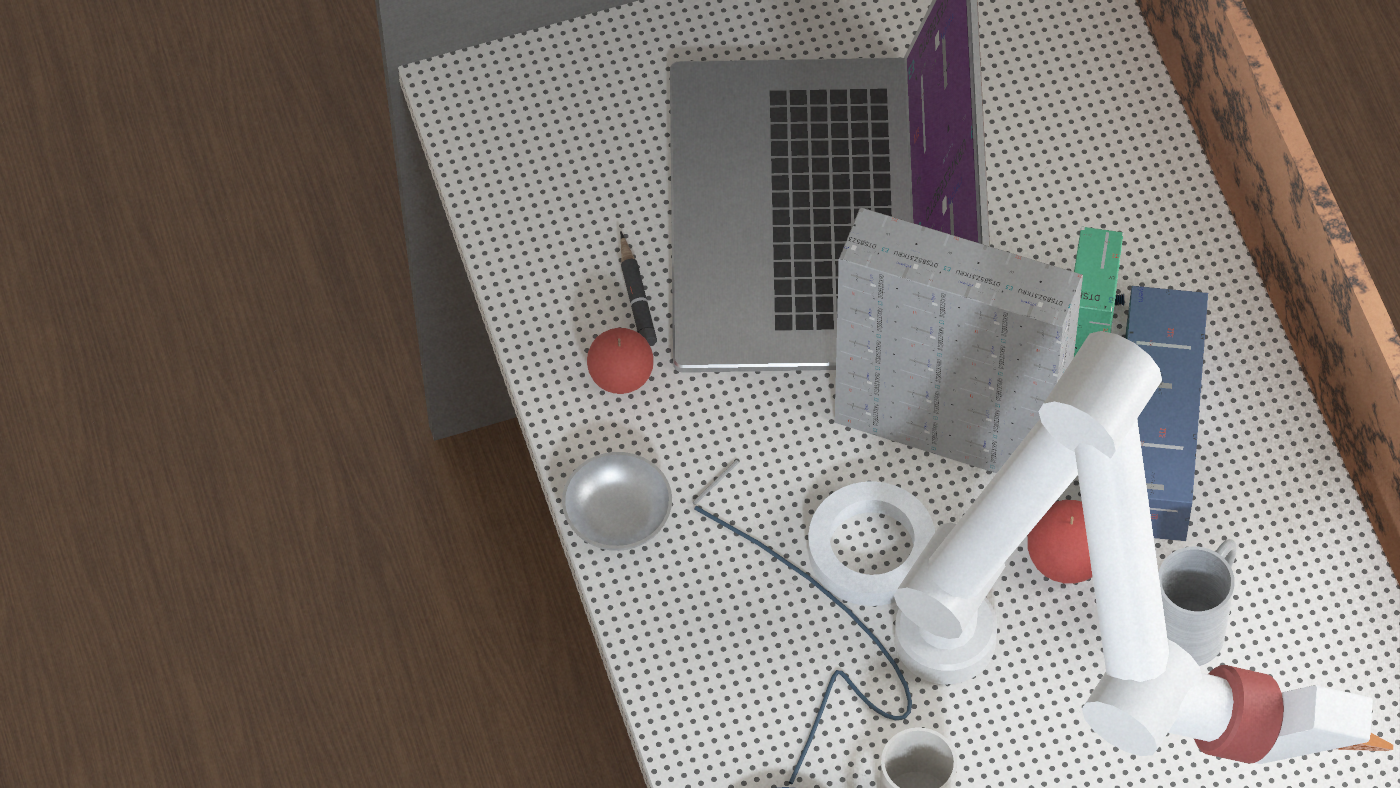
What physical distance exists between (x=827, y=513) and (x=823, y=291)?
23.9cm

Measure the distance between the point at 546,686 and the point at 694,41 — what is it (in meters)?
0.813

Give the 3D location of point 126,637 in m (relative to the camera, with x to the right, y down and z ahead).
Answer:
(-0.609, 0.259, 5.007)

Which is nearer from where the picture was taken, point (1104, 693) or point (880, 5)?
point (1104, 693)

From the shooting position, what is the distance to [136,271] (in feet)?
17.169

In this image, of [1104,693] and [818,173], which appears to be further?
[818,173]

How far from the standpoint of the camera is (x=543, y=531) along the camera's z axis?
5.064 m

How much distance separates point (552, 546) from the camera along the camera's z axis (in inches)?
199.01

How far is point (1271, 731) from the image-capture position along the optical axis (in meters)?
3.777

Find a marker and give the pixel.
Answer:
(636, 293)

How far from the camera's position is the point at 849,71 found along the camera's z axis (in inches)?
175.98

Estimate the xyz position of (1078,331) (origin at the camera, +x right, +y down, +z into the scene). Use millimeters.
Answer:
(335, -55, 4178)

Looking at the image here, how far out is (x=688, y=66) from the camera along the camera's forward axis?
14.682ft

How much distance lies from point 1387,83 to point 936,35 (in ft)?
3.672

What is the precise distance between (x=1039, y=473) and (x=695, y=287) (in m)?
0.661

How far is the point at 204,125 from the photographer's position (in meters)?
5.328

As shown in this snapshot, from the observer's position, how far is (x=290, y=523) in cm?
507.3

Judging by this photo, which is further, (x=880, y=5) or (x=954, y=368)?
(x=880, y=5)
